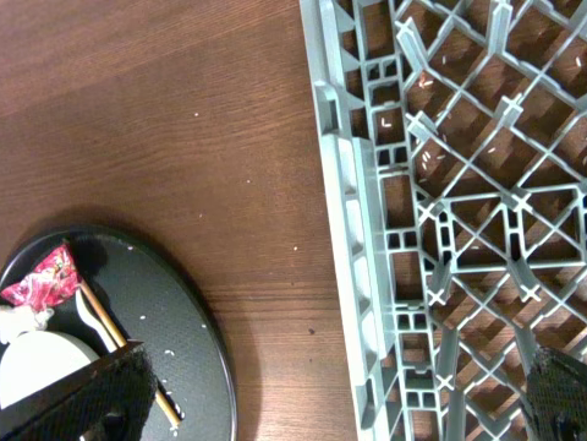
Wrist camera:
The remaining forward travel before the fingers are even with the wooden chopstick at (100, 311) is 0.29 meters.
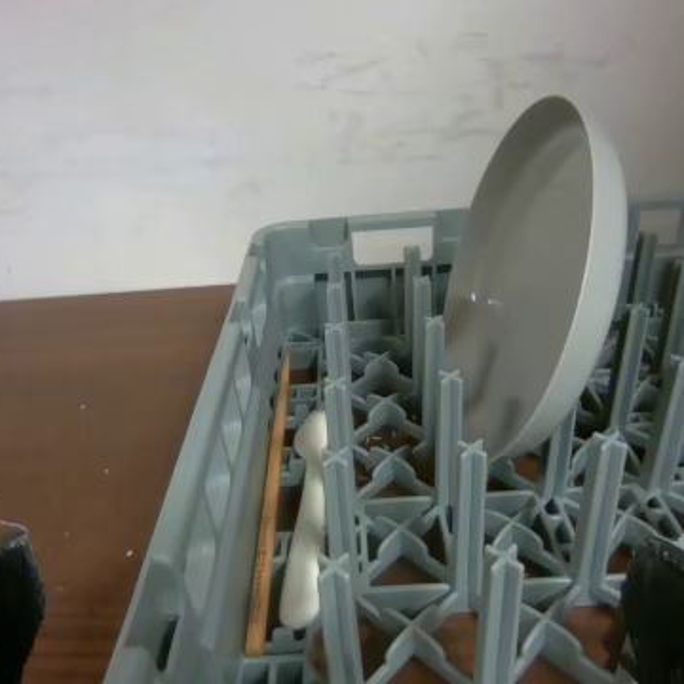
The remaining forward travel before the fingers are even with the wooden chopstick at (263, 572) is 0.14 meters.
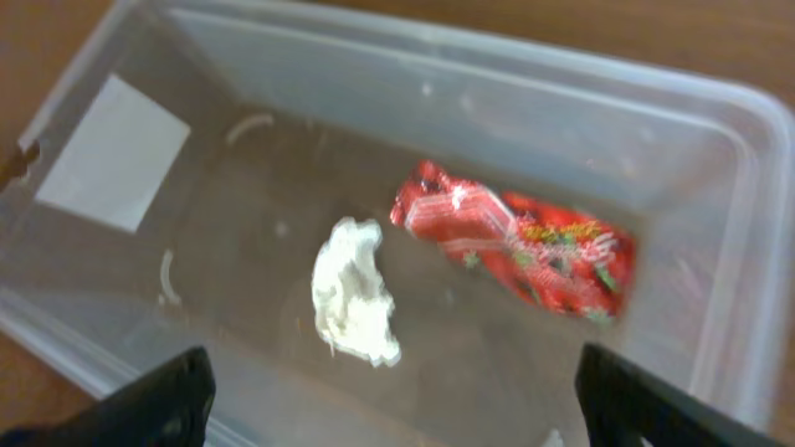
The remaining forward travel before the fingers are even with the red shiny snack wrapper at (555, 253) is 0.12 meters.
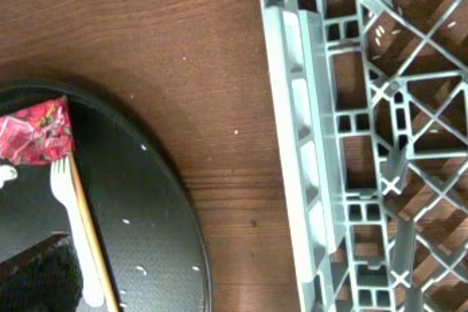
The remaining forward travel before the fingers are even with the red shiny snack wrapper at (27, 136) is 0.29 meters.
